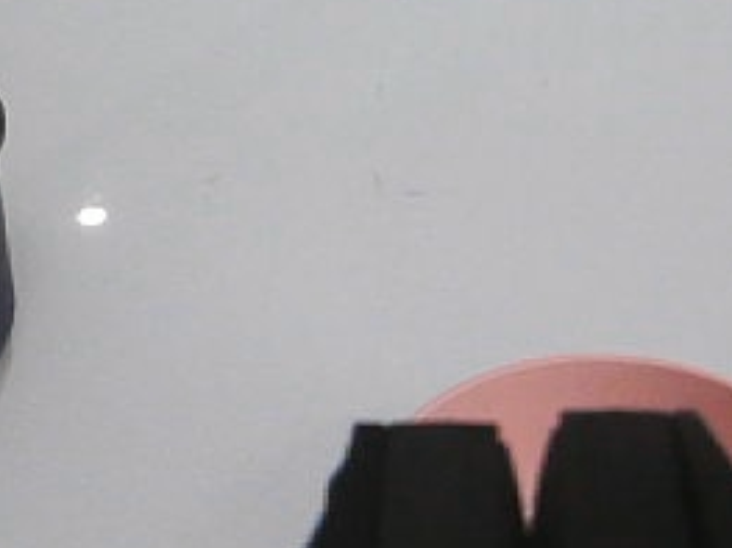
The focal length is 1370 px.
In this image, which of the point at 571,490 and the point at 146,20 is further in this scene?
the point at 146,20

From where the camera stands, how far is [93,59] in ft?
2.430

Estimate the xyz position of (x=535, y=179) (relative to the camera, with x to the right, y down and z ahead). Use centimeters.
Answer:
(7.8, -4.3, 62.6)

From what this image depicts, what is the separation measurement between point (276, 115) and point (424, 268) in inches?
6.10

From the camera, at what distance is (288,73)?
72.2 cm

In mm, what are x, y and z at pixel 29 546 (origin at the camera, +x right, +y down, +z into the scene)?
(-101, 82, 439)

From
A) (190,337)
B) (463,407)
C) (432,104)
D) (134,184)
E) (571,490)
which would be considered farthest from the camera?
(432,104)

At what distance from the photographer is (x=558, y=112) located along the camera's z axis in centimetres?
68.2

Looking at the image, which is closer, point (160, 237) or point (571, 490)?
point (571, 490)

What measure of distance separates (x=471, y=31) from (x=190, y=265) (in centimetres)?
27.1

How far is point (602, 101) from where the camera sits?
27.19 inches

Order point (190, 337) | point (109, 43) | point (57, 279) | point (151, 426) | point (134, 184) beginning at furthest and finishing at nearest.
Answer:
point (109, 43)
point (134, 184)
point (57, 279)
point (190, 337)
point (151, 426)

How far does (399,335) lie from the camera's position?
527 mm

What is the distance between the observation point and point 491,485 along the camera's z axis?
4.11 inches

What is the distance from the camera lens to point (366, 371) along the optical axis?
508 millimetres

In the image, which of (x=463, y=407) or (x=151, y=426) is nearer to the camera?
(x=463, y=407)

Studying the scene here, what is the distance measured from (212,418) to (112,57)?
313mm

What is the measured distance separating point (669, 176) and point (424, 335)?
0.555ft

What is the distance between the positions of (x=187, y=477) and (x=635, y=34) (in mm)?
415

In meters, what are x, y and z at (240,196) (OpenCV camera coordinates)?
(-0.055, -0.035, 0.616)

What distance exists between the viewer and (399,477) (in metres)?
0.105

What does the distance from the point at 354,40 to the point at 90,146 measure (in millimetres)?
175

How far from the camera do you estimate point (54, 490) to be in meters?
0.459
